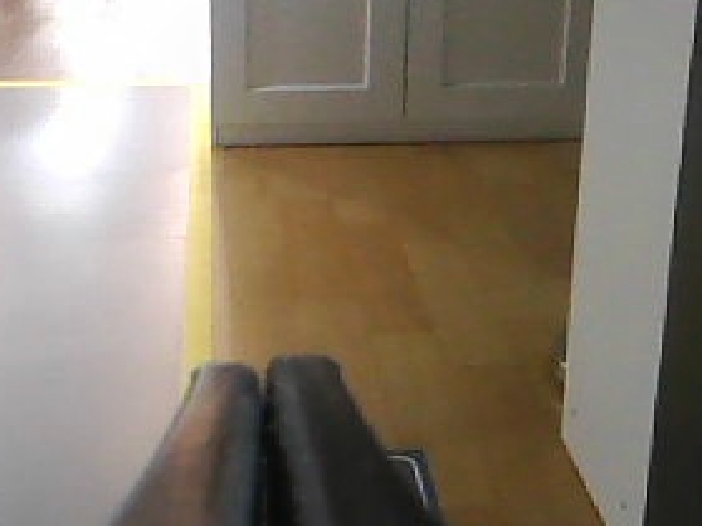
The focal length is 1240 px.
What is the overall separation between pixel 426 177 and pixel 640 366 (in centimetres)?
107.0

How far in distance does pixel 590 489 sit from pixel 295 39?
1223mm

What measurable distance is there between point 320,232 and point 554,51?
0.69 m

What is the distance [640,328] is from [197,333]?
2.409 feet

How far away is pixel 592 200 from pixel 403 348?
0.43 m

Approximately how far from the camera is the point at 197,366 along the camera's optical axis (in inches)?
72.02

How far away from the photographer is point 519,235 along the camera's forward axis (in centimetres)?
226.0

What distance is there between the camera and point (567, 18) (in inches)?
100.95

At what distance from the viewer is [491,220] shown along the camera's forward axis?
231.3cm

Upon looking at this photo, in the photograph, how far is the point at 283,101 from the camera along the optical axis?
258.4 centimetres

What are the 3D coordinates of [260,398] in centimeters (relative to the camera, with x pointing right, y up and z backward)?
(-0.8, -1.2, -11.0)

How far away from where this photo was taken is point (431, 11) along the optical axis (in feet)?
8.29

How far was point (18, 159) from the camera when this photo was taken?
8.945ft

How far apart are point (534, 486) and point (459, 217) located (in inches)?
30.80

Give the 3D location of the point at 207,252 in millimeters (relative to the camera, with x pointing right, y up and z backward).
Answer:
(-250, 17, -2175)

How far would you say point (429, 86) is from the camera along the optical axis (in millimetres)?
2592

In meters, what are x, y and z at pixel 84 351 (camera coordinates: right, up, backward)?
(-0.425, -0.140, -1.988)

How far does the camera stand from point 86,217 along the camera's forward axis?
241.3cm
